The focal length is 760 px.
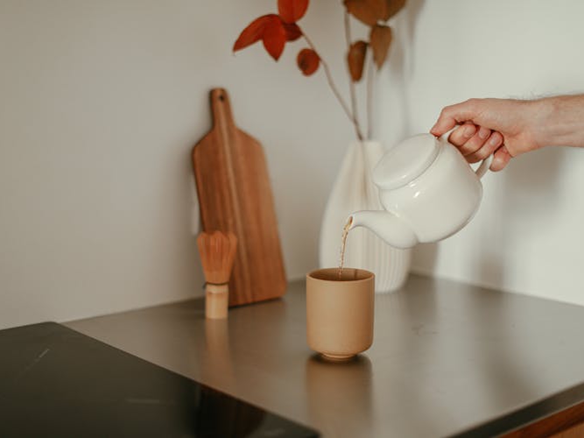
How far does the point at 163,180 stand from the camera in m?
1.31

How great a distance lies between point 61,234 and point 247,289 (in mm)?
329

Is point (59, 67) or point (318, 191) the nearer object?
point (59, 67)

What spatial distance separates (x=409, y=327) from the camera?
121 centimetres

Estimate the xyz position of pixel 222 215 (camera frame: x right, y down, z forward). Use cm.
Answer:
(-12, -1, 133)

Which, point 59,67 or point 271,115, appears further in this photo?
point 271,115

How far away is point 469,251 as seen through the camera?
1480 millimetres

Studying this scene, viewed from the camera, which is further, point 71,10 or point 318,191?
point 318,191

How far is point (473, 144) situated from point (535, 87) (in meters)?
0.24

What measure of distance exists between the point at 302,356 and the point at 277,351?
42 mm

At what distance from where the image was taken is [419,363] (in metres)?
1.05

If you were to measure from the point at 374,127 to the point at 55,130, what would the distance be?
69 centimetres

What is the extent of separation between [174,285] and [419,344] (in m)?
0.46

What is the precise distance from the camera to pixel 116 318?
126cm

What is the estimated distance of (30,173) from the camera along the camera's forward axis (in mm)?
1169

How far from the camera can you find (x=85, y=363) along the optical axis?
1025mm

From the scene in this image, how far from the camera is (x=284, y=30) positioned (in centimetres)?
128

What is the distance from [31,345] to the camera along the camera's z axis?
110 cm

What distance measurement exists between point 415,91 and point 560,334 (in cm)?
58

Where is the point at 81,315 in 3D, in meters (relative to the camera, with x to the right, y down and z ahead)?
(-0.34, 0.16, 1.25)

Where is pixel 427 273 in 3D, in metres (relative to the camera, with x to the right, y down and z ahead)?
(0.28, 0.11, 1.57)
